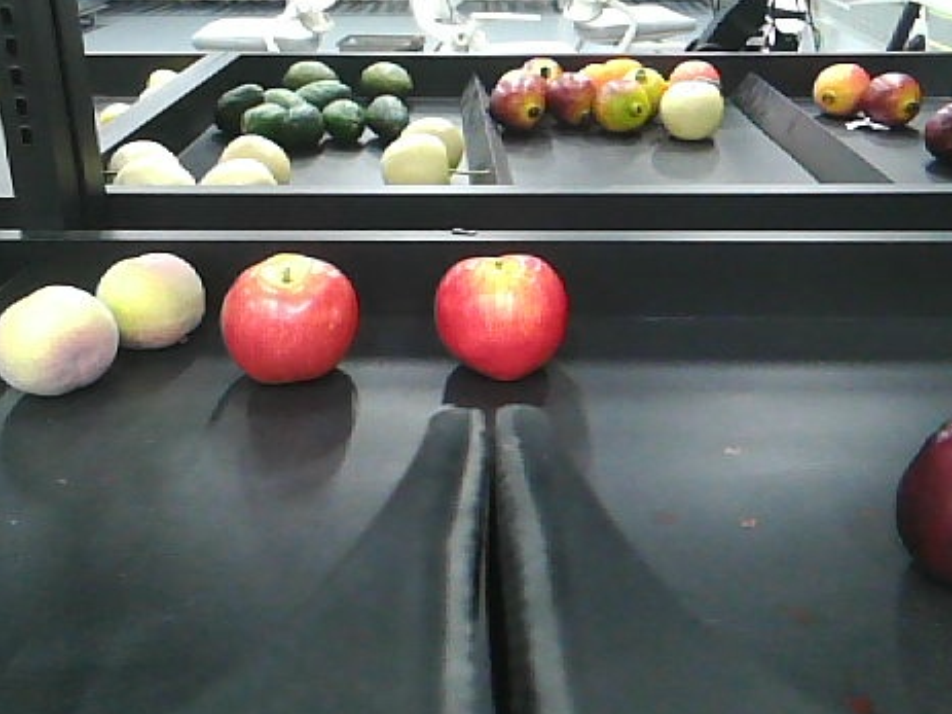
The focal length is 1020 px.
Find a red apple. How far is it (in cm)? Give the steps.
Position in the image: (502, 307)
Edges: (434, 316), (566, 316)
Size in pixels = 566 - 434 = 132 px
Physical size: about 9.6 cm
Distance = focal length * physical size / size in pixels = 1020 * 9.6 / 132 = 74.2 cm
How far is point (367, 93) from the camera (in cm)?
153.6
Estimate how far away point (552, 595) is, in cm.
7.8
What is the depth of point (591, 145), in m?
1.356
